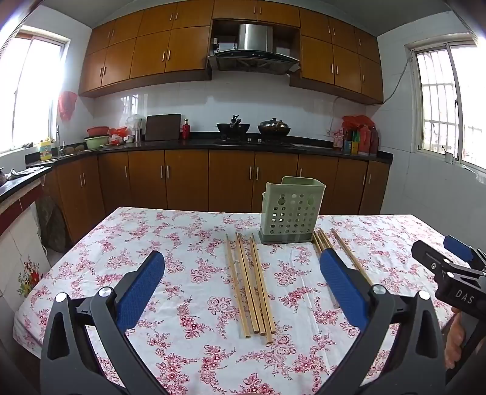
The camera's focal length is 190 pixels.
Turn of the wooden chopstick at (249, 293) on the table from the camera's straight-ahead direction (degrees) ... 9 degrees
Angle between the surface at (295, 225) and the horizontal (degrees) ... 89 degrees
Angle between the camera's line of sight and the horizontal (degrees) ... 20 degrees
